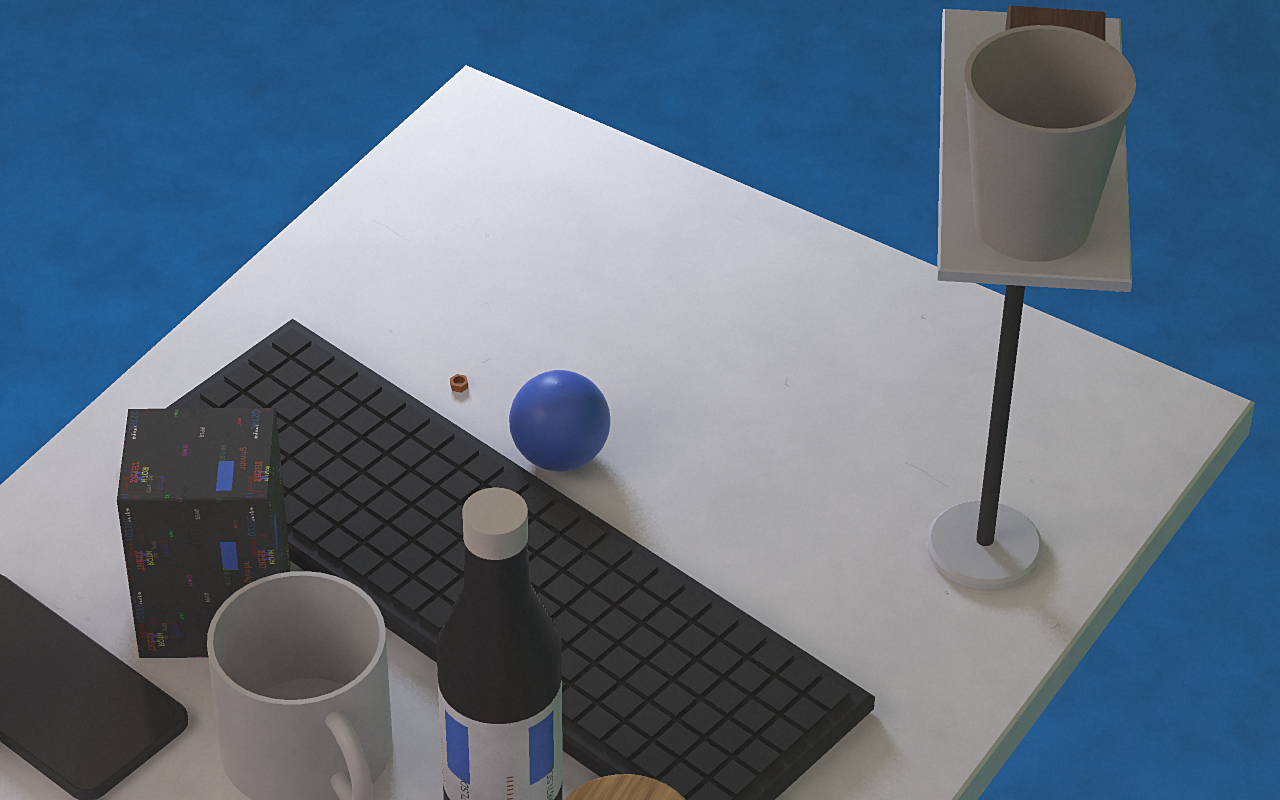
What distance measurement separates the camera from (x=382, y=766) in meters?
1.718

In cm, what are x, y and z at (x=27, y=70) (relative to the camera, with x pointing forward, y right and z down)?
(322.9, -59.3, -31.9)

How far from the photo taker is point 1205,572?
2.772 meters

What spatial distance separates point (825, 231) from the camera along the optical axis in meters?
2.027

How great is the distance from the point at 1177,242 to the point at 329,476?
140.0 centimetres

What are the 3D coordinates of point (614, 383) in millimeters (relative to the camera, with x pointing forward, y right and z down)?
(1930, -15, -10)

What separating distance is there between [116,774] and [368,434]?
10.53 inches

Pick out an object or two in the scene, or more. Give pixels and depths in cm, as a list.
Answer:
- cup (1037, 166): 151.7 cm
- nut (459, 380): 192.8 cm

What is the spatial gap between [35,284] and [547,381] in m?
1.265

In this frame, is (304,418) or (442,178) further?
(442,178)

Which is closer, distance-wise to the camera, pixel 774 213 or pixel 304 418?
pixel 304 418

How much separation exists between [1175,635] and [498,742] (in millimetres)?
1226

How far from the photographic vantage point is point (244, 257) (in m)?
3.039

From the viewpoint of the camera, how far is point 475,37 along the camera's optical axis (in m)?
3.274

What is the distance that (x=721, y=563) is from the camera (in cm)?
182.9

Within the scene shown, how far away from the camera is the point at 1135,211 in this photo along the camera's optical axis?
3098mm

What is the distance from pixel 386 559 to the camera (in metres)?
1.810

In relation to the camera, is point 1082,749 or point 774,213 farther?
point 1082,749
